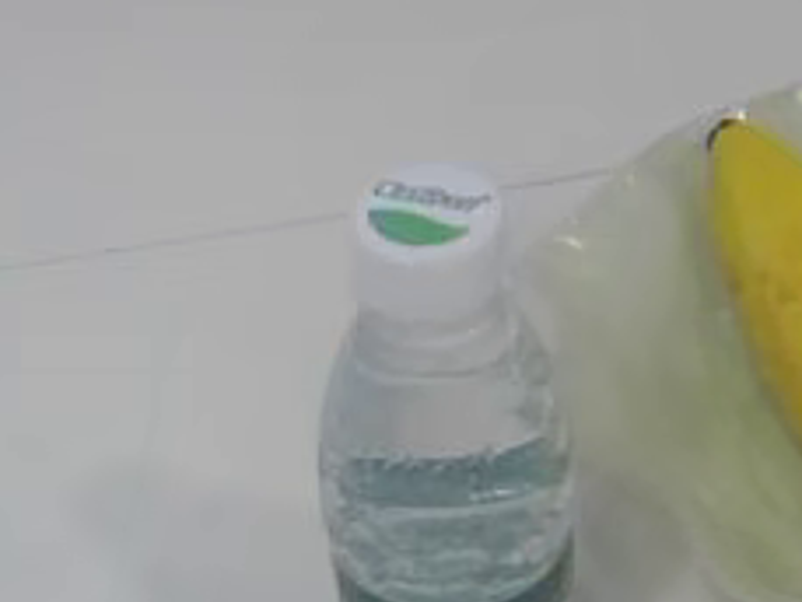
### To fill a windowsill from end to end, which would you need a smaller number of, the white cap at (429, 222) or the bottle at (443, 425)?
The bottle

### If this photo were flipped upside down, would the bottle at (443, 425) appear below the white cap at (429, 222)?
No

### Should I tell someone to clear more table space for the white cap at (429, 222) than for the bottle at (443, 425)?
No

